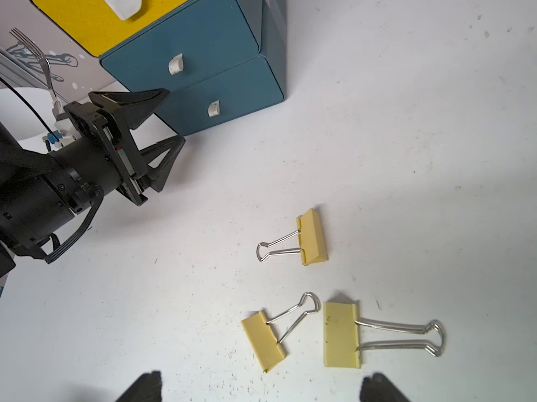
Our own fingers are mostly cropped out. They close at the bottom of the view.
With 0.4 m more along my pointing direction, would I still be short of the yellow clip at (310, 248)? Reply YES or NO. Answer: NO.
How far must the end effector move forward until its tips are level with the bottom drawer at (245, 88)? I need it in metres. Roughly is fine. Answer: ~0.33 m.
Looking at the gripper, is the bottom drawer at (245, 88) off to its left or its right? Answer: Left.
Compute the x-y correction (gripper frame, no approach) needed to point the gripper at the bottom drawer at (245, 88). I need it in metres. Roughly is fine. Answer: Left 0.02 m, then up 0.08 m.
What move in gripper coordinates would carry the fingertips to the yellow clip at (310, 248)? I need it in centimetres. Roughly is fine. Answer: Right 5 cm, then down 5 cm, then forward 18 cm.
